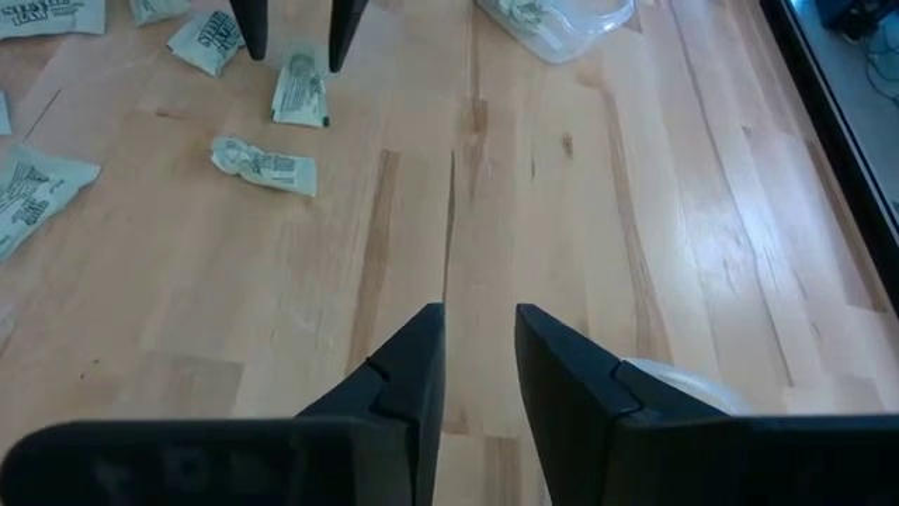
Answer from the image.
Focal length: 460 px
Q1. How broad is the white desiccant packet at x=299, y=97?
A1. 0.028 meters

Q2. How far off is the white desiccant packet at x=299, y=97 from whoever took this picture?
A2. 0.265 meters

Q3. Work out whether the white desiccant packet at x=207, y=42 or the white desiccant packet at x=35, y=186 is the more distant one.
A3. the white desiccant packet at x=207, y=42

